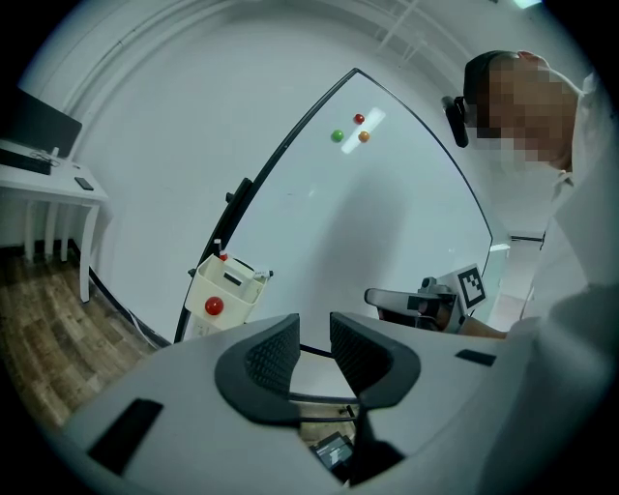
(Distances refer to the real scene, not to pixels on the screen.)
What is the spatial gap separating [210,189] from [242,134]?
0.155 metres

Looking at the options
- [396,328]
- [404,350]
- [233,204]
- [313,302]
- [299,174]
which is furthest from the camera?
[313,302]

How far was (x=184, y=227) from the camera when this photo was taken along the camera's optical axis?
28.8 centimetres

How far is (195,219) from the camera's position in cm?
29.2

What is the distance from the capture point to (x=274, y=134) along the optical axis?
30.2 centimetres

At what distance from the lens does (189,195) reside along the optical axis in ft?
0.927

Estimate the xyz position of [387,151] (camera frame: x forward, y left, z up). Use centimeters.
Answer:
(35.7, -22.3, 27.5)

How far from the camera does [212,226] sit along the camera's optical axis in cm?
30.1

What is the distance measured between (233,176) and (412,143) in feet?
1.818

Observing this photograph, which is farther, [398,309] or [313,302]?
[313,302]

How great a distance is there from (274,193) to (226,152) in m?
0.163

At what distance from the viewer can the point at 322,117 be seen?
1.038 feet

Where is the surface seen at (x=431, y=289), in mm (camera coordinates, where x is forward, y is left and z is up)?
(193, -197, -73)

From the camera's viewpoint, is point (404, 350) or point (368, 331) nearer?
point (404, 350)

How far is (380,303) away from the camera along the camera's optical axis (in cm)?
18.6

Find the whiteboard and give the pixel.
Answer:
[388, 202]

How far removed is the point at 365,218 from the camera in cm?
36.2

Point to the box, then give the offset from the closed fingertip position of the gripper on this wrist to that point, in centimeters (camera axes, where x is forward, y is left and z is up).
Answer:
(224, 290), offset (11.0, 15.4, -2.4)

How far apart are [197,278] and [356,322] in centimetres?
25.5
